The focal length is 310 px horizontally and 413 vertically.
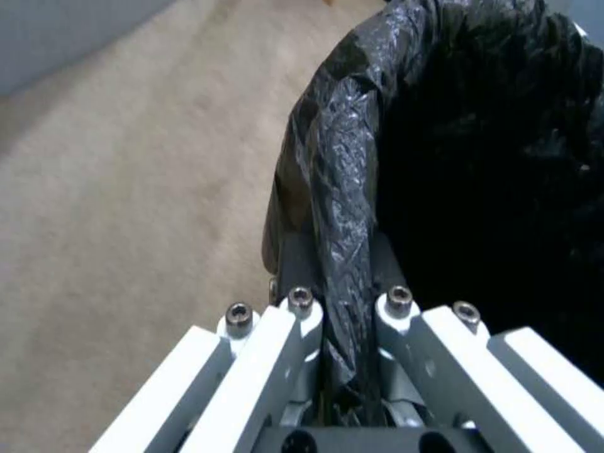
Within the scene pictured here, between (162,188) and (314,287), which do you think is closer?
(314,287)

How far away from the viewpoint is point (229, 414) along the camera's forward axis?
0.059 m

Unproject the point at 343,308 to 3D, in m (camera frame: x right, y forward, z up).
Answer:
(0.011, 0.087, -0.018)

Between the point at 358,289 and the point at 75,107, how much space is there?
0.614m

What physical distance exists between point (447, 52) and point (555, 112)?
0.238 feet

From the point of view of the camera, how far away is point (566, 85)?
0.545 feet

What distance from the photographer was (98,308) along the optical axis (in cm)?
39.7

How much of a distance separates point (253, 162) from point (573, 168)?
1.704ft

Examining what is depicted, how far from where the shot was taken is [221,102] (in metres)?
0.670

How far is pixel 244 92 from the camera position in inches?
28.20

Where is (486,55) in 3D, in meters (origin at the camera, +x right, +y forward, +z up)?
(0.097, 0.163, 0.068)

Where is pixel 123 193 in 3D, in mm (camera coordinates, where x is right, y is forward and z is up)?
(-286, 483, 38)

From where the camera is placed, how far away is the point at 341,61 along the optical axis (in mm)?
123

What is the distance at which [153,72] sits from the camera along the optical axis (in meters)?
0.631

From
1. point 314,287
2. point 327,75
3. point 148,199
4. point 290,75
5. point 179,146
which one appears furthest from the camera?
point 290,75

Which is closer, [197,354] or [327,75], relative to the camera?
[197,354]

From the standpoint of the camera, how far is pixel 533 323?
0.215m

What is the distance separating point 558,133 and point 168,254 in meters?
0.462

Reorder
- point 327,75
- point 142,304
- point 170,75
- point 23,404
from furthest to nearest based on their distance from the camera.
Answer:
1. point 170,75
2. point 142,304
3. point 23,404
4. point 327,75

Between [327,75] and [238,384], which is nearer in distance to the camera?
[238,384]

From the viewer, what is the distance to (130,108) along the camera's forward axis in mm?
565

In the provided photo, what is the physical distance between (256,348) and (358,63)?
0.294ft

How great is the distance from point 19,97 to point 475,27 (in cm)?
64.0
